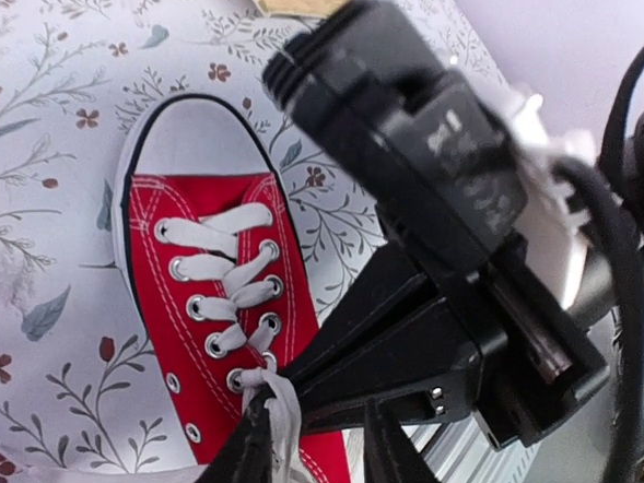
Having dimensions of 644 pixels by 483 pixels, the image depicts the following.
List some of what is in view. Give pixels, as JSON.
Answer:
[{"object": "lace", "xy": [282, 421]}]

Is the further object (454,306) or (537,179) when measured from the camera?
(454,306)

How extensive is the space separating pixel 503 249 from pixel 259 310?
96 millimetres

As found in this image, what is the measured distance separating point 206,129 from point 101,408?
135 millimetres

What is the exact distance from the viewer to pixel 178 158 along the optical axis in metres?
0.14

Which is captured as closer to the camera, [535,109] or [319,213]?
[535,109]

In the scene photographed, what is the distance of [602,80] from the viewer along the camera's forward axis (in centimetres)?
46.7

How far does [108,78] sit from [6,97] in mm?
62

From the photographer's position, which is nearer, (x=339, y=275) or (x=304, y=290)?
(x=304, y=290)

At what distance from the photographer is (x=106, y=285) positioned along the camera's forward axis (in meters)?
0.15

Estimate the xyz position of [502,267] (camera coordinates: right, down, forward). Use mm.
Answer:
(55, 8, 104)

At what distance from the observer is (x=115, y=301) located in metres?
0.15

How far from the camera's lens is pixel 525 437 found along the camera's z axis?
3.84 inches

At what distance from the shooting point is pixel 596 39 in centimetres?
44.3

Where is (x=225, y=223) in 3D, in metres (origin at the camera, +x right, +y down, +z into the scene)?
(-0.040, -0.007, 0.150)

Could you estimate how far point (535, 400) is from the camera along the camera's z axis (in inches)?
3.51

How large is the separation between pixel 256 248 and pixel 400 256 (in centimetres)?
6.6

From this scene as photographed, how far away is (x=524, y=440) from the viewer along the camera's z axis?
9.9 cm
